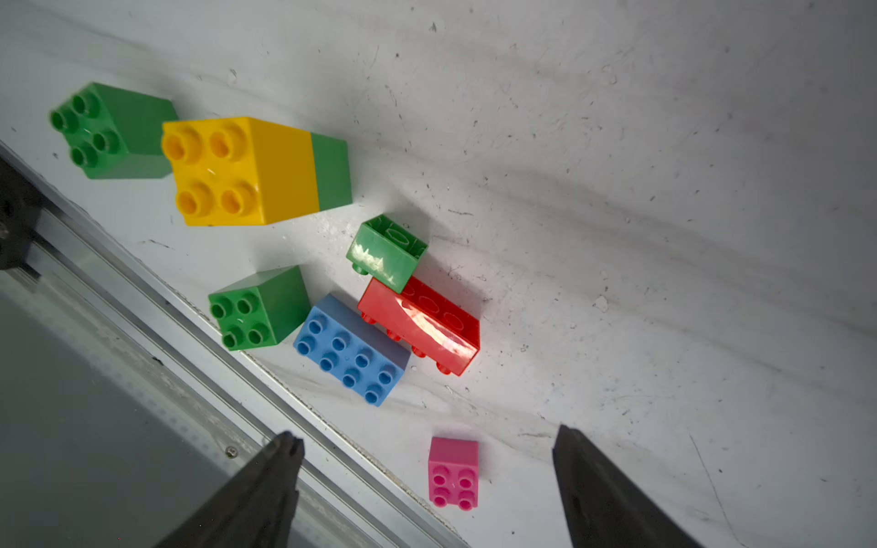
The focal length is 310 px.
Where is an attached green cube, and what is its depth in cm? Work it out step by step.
Position in the image: (385, 252)
Endpoints: (356, 235), (415, 268)
Size in the image = sqrt((415 - 356)^2 + (268 - 235)^2) = 68 px
True size: about 3.1 cm
Depth = focal length * true size / size in the image = 310 * 3.1 / 68 = 14.1 cm
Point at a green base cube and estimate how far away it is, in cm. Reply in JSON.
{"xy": [330, 149], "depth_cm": 14.7}
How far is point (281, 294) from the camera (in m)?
0.171
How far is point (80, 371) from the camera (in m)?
0.247
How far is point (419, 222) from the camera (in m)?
0.171
